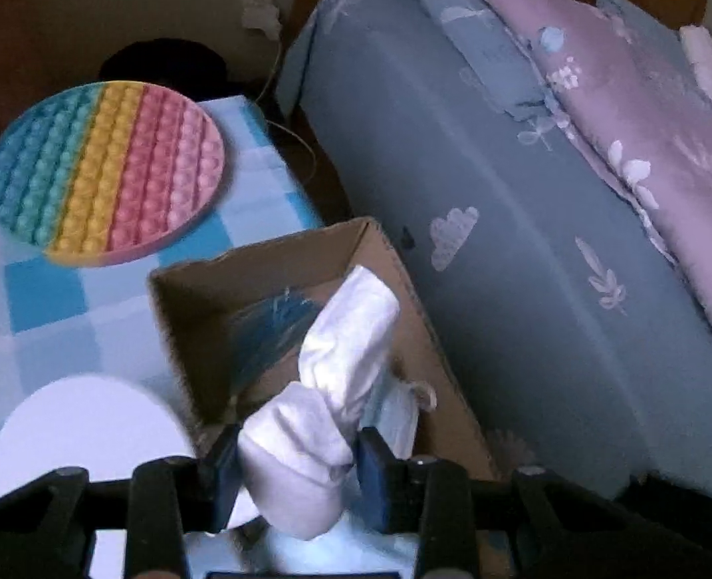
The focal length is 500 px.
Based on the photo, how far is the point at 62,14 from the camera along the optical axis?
2.512 ft

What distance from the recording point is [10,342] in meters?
0.25

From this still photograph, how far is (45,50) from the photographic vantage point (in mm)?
808

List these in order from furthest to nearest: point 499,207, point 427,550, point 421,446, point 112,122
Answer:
point 499,207 > point 112,122 > point 421,446 > point 427,550

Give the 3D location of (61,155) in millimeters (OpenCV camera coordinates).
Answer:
(-223, -108, 323)

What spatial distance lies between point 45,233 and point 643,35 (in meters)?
1.23

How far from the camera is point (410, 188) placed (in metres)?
0.79

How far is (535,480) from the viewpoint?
0.09 metres

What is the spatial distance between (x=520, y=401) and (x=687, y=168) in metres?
0.47

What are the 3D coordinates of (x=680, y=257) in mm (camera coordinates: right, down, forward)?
(498, -55, 638)

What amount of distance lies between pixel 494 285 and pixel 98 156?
0.53 meters

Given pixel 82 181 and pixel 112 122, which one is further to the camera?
pixel 112 122

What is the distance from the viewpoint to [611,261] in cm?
63.7

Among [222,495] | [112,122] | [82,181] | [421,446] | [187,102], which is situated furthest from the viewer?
[187,102]

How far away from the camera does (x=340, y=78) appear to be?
873mm

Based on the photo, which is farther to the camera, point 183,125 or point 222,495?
point 183,125

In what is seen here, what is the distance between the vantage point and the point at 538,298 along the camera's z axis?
62.2 centimetres

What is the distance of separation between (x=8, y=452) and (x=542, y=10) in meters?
0.92

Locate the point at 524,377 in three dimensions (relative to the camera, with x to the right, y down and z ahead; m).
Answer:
(0.239, 0.120, 0.664)

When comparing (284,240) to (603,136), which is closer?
(284,240)

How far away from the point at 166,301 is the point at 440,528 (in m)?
0.22

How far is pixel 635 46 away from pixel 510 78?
356 mm

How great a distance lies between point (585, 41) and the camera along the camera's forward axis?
0.71 m
